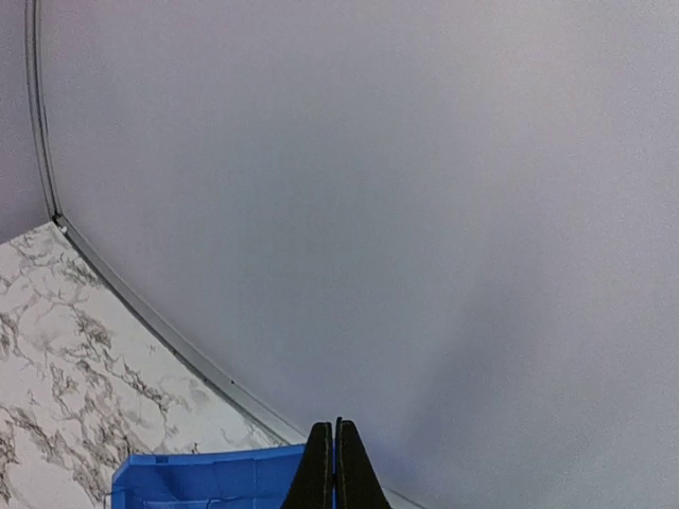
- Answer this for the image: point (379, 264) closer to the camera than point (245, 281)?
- yep
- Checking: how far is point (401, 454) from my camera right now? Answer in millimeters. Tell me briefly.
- Point (401, 454) sits 332 millimeters from the camera.
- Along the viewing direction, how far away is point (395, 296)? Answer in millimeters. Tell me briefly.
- Point (395, 296) appears at a camera distance of 258 millimeters.
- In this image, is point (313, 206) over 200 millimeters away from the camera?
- yep
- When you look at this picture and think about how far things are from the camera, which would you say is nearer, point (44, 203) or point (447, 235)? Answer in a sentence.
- When point (44, 203) and point (447, 235) are compared by distance to the camera, the closer is point (447, 235).
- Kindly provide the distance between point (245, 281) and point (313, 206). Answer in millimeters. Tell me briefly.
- distance from point (245, 281) to point (313, 206) is roughly 128 millimeters
